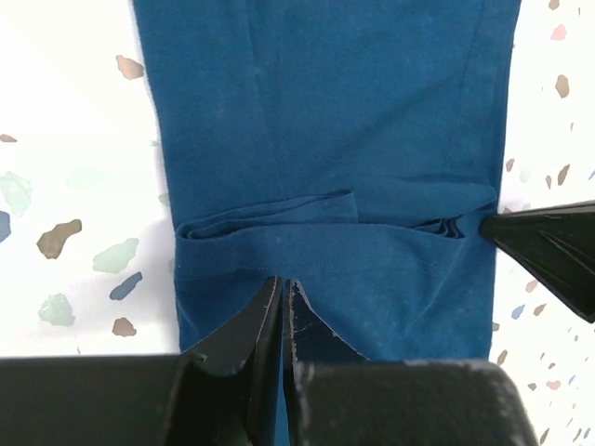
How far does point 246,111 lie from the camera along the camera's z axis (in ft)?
0.548

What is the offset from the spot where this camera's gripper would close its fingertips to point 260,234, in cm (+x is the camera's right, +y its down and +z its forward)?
(-1.2, -2.0, 2.6)

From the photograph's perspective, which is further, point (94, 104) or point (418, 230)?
point (418, 230)

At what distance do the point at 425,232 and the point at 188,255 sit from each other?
136 mm

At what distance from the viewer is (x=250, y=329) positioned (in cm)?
9.1

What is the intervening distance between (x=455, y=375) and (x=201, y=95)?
154mm

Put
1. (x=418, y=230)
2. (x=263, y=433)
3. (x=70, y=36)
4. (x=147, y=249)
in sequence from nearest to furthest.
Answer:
(x=263, y=433) → (x=70, y=36) → (x=147, y=249) → (x=418, y=230)

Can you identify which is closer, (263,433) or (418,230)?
(263,433)

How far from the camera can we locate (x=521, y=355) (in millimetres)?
322

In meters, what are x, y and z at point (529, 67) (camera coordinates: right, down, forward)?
(0.160, -0.112, 0.253)

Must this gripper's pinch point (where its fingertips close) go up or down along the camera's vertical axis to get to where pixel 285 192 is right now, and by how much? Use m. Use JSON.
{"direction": "up", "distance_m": 0.041}

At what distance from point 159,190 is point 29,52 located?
2.62 inches

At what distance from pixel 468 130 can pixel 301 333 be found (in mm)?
194

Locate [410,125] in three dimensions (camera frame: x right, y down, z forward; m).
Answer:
(0.062, -0.058, 0.208)

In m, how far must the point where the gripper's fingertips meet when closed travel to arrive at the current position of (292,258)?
0.036

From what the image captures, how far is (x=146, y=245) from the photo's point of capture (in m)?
0.162

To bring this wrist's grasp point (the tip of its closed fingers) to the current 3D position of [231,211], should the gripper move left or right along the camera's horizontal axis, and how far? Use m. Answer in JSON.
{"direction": "left", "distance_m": 0.025}

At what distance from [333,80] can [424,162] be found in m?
0.075

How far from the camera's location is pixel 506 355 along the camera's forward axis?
31.1 cm

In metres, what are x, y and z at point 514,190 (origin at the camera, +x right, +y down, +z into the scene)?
(0.160, -0.027, 0.272)

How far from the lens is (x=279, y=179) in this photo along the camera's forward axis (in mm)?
180

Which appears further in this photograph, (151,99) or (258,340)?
(151,99)

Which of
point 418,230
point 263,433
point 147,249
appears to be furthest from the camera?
point 418,230

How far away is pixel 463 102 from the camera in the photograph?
0.222 metres

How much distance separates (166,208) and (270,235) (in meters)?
0.049

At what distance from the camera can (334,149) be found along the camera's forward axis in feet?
0.624

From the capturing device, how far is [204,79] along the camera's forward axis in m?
0.156
